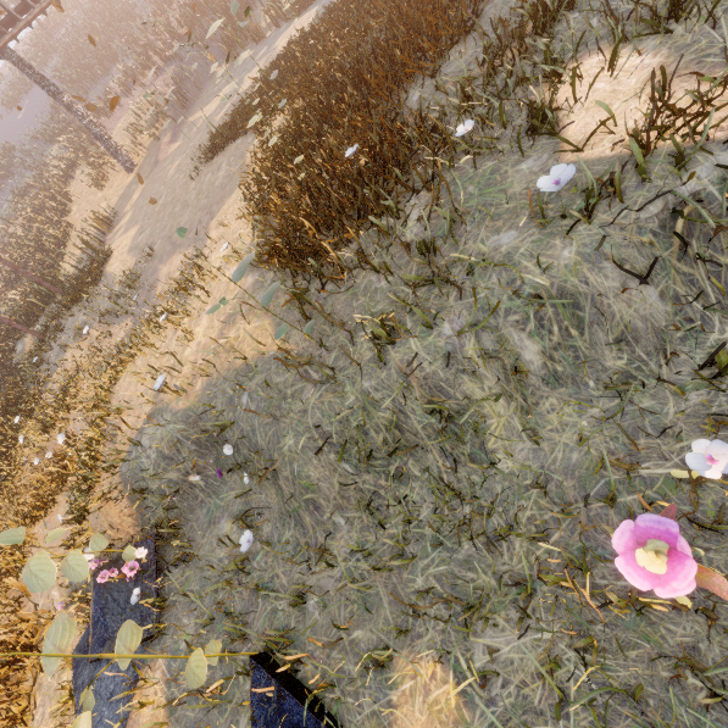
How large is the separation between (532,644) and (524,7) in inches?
267

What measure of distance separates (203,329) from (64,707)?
5585 millimetres

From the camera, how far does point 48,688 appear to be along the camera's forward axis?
5.80 metres

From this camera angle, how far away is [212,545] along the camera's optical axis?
5.20m

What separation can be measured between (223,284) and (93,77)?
4200 centimetres

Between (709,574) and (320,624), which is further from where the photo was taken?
(320,624)

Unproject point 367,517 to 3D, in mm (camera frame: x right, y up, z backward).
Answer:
(39, -1551, -3906)

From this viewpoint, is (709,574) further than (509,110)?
No

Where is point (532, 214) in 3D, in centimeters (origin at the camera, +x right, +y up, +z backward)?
(129, 115, -299)

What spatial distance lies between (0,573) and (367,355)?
922 centimetres

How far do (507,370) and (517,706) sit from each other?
7.73 feet

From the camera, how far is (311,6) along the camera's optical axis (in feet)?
51.0

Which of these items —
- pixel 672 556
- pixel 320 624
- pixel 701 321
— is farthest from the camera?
pixel 320 624

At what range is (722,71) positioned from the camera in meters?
2.83

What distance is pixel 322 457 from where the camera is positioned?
3721 millimetres

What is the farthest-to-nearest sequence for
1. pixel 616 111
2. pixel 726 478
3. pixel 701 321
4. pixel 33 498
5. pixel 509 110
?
pixel 33 498, pixel 509 110, pixel 616 111, pixel 701 321, pixel 726 478

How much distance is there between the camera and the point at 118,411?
22.5 feet

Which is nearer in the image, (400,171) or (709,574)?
(709,574)

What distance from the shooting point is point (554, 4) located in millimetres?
4721

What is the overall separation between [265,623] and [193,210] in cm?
1123

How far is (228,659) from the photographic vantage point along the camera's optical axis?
381 centimetres

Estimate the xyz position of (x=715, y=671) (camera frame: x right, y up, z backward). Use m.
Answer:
(1.83, -1.61, -1.98)

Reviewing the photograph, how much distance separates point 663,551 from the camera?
1.99 m
